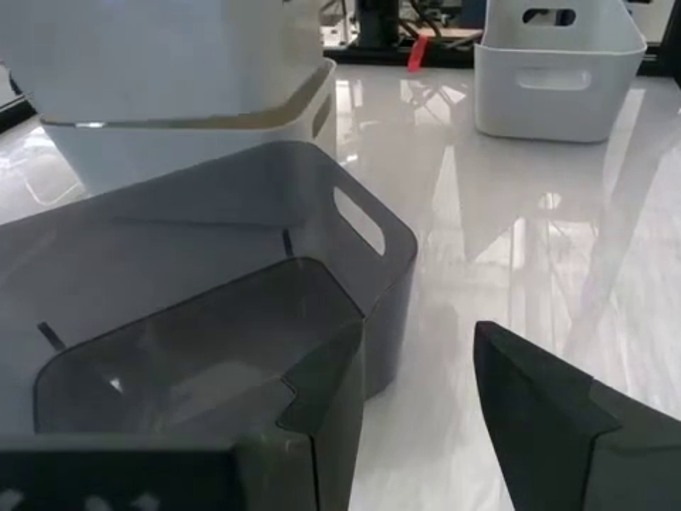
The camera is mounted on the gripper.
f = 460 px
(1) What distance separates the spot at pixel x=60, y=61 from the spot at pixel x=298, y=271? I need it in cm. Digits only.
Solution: 18.8
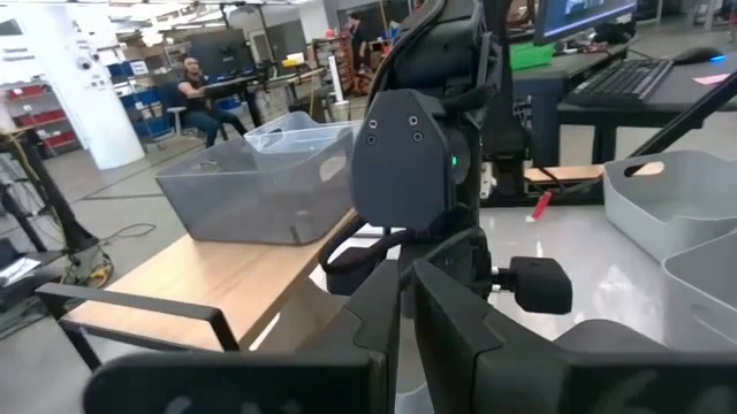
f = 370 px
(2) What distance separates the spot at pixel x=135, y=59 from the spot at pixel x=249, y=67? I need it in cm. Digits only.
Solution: 197.7
